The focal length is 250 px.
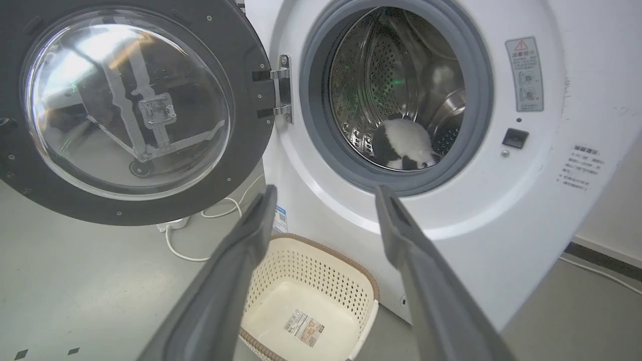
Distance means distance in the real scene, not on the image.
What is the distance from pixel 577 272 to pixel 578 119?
2.387ft

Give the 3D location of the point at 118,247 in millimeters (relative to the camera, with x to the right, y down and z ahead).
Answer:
(-662, 225, 783)

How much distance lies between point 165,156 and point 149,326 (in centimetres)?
44.9

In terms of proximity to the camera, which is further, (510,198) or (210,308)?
(510,198)

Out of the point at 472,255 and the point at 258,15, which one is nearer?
the point at 472,255

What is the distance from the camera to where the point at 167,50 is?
0.350 meters

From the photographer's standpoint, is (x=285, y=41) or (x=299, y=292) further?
(x=299, y=292)

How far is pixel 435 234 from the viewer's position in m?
0.411

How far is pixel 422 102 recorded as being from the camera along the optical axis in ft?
2.339

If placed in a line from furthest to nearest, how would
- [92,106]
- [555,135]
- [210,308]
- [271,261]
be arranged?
1. [271,261]
2. [92,106]
3. [555,135]
4. [210,308]

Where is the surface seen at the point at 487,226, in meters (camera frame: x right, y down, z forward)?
(0.236, 0.066, 0.339)

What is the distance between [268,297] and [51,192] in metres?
0.485

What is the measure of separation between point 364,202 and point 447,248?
0.174m

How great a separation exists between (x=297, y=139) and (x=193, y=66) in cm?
25.8

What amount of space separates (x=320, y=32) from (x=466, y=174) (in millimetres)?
328

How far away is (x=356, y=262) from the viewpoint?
0.577 meters

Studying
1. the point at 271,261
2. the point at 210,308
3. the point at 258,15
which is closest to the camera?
the point at 210,308

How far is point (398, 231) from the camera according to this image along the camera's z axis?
0.083 meters

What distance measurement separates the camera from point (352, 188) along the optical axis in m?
0.516

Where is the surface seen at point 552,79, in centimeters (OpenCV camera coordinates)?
(24.6, -10.6, 24.6)

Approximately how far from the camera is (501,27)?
10.23 inches

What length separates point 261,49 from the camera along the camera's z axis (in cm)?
45.0

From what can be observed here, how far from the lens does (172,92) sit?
0.372 m
